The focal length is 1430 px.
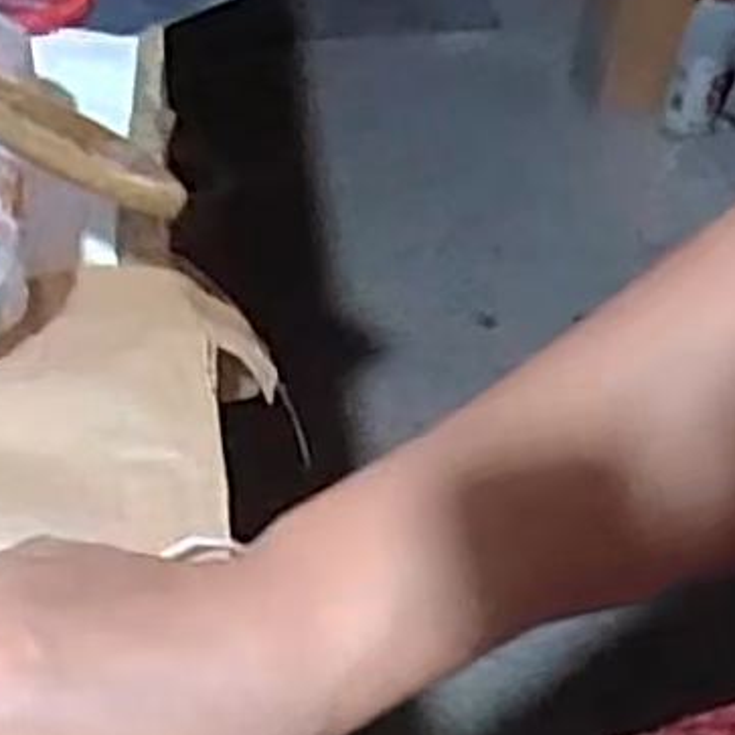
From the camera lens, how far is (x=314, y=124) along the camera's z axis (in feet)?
6.004

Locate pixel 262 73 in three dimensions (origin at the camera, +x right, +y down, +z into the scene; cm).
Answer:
(-13.5, -37.3, 183.4)

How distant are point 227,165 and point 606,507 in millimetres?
1454

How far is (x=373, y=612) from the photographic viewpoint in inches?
12.71

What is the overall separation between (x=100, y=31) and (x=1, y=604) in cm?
35.5

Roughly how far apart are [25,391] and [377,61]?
149.2cm

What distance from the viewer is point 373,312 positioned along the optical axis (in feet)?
5.671

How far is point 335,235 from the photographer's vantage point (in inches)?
69.61

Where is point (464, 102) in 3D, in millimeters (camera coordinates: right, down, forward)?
(127, -348, 1906)

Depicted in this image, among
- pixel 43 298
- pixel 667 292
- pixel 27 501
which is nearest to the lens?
pixel 667 292

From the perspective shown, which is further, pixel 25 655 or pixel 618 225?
pixel 618 225

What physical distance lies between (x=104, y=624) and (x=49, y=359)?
16.1cm

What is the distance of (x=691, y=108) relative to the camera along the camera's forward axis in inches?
68.56

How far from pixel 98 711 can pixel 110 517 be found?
0.400ft

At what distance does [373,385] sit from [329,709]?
1.379 m

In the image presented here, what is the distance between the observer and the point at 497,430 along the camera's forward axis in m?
0.355

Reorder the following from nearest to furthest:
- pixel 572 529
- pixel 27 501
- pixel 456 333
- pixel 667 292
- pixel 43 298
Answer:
pixel 572 529, pixel 667 292, pixel 27 501, pixel 43 298, pixel 456 333

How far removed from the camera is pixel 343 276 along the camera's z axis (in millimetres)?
1734

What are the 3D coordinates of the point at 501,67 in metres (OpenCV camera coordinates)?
(0.177, -0.398, 1.936)

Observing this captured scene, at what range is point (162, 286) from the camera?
0.488 m

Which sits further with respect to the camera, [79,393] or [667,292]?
[79,393]

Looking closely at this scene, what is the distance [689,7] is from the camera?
64.20 inches

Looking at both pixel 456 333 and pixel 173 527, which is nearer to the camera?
pixel 173 527
